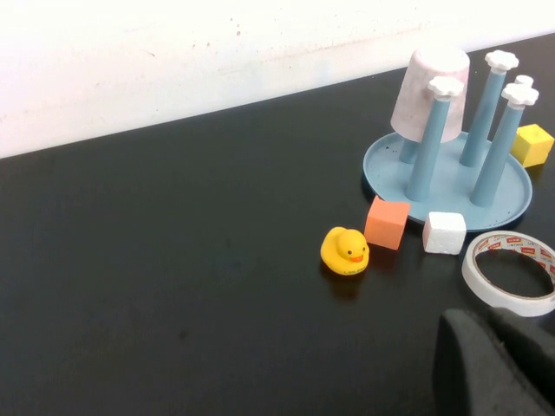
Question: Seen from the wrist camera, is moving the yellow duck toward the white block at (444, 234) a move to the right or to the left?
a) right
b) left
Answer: a

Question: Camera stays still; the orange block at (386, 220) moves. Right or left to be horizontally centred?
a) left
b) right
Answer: a

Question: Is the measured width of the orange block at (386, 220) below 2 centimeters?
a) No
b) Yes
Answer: a

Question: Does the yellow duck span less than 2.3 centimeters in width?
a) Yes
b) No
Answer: b

